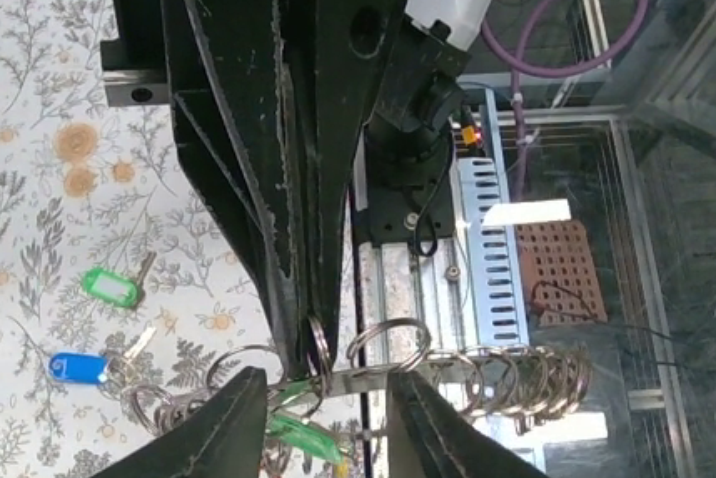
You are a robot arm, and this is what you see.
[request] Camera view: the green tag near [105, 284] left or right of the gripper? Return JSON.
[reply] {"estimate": "left"}
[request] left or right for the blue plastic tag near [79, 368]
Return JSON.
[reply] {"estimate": "left"}
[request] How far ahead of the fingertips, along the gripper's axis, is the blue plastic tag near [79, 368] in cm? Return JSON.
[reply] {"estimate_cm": 20.4}
